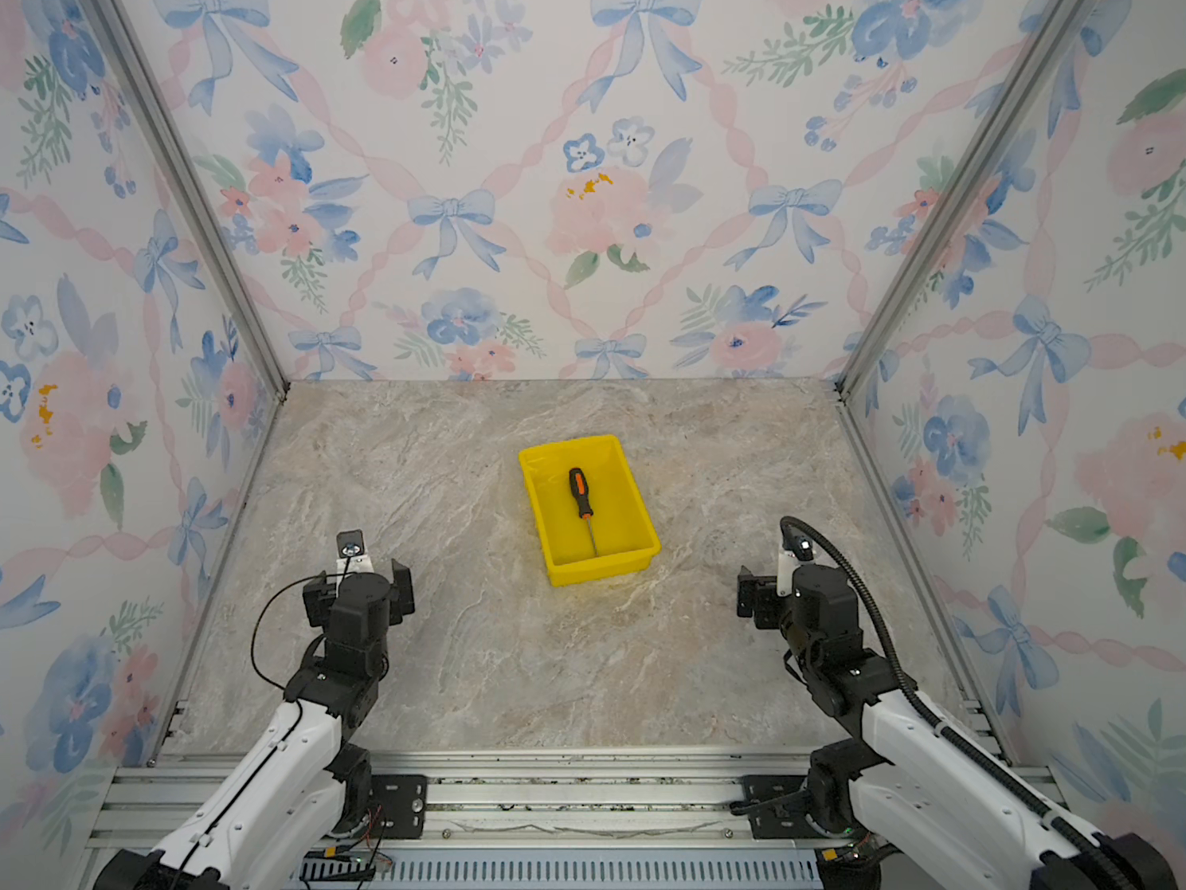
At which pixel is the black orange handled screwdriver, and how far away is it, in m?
(578, 482), 1.038 m
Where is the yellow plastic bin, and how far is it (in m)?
(626, 539), 0.999 m
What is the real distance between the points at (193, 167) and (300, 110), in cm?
20.1
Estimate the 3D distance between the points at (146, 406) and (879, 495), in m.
1.213
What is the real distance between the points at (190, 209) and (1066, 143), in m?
1.227
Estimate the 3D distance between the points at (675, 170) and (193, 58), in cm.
69.7
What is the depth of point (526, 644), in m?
0.892
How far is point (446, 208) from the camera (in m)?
0.971
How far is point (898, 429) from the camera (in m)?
1.097
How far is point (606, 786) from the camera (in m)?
0.782
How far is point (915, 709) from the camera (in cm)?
56.9
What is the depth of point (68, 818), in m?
0.701
